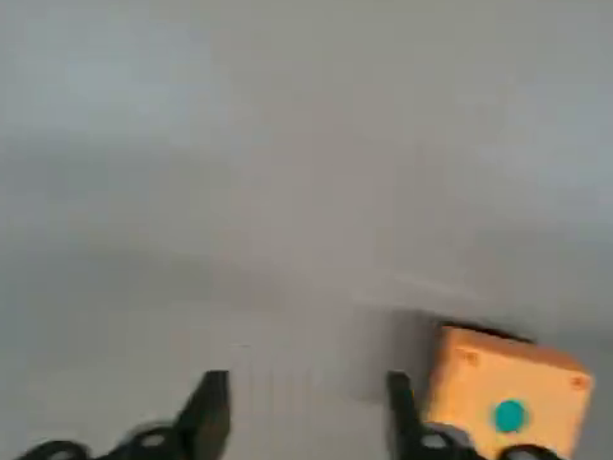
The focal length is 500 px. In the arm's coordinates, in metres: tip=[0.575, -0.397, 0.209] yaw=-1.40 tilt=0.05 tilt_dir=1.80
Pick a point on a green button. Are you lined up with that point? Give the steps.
Green button: at (509, 414)
Spot straight below the gripper: (342, 265)
Error right in the picture ≈ 0.107 m
Error up in the picture ≈ -0.081 m
Picture right, in the arm's axes = (cos(yaw), sin(yaw)) = (cos(-1.40), sin(-1.40)) = (0.170, -0.985)
Picture up, in the arm's axes = (-sin(yaw), cos(yaw)) = (0.985, 0.170)
Move = error right × picture right + error up × picture up = 0.107 × (0.170, -0.985) + (-0.081) × (0.985, 0.170) = (-0.062, -0.119) m
New position = tip + move = (0.575, -0.397) + (-0.062, -0.119) = (0.513, -0.516) m
Length of the move = √((-0.062)² + (-0.119)²) = 0.134 m
Lined up (within 0.02 m)? 0.134 ≥ 0.02, so no
